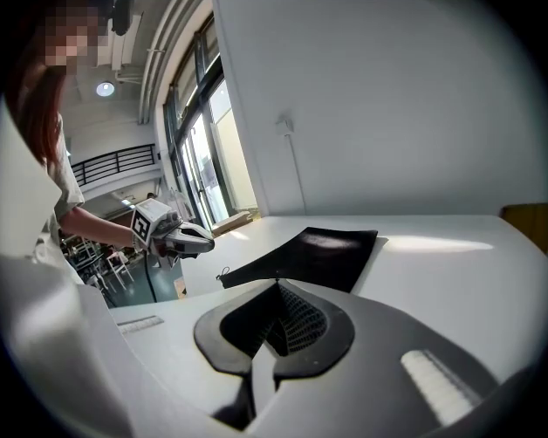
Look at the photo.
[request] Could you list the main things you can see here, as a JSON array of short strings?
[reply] ["person with long reddish hair", "hand-held gripper device", "white table", "black cloth item", "windows", "white wall", "black railing", "ceiling light"]
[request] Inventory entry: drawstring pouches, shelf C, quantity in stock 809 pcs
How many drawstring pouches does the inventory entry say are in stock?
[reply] The entry says 809 pcs are in stock.
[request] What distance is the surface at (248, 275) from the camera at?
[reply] ~31.4 cm
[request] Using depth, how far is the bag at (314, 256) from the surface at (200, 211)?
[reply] ~306.0 cm
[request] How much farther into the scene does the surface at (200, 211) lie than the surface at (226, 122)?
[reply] ~139.8 cm
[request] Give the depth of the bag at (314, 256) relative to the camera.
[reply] ~31.8 cm
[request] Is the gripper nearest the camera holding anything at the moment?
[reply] No, the gripper nearest the camera doesn't appear to be holding anything.
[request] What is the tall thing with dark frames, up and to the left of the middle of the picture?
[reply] It is a set of windows with dark frames, letting in daylight.
